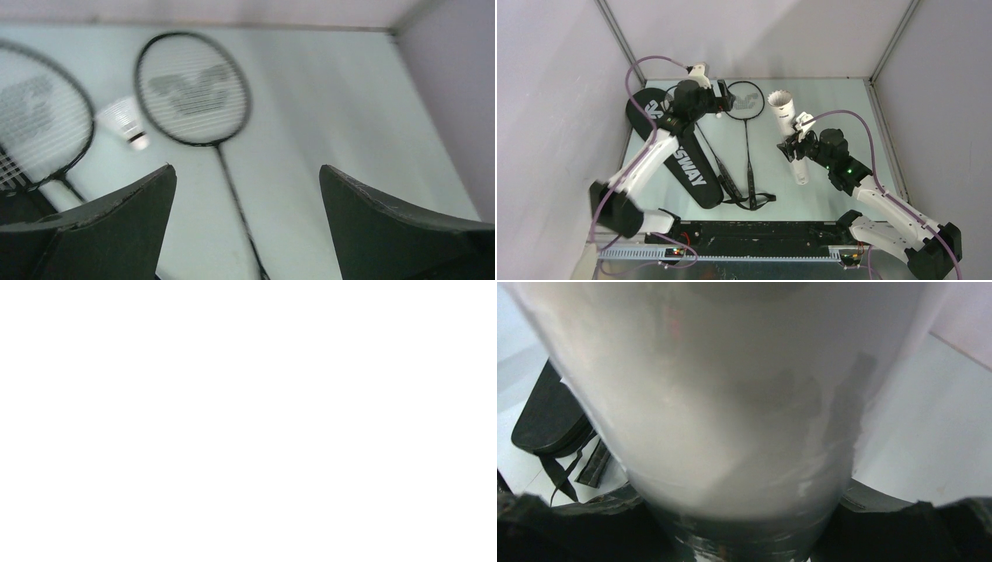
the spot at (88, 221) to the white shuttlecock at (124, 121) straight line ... 370 mm
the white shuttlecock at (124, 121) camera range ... 403 mm
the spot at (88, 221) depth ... 72 mm
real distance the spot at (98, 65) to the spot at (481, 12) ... 839 mm
